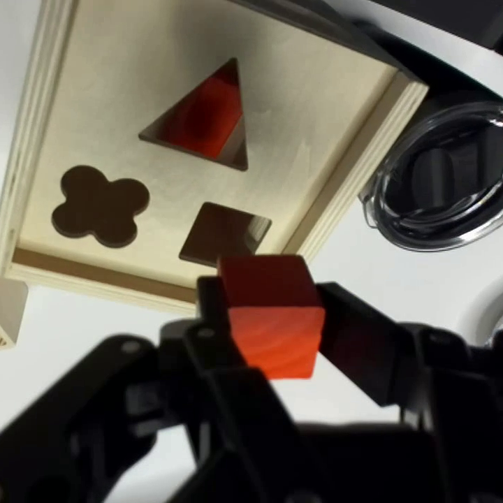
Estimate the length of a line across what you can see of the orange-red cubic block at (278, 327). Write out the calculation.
Real span: about 4.2 cm
Opposite edges: (263, 255), (290, 379)
Apparent span = sqrt((290 - 263)^2 + (379 - 255)^2) = 127 px
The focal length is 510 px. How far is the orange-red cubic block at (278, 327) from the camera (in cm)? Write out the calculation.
Depth = focal length * real span / apparent span = 510 * 4.2 / 127 = 16.9 cm
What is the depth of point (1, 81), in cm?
31.2
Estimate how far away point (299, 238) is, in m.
0.241
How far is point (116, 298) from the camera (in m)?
0.247
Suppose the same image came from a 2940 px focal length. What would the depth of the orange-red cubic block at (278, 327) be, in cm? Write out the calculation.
Depth = focal length * real span / apparent span = 2940 * 4.2 / 127 = 97.2 cm
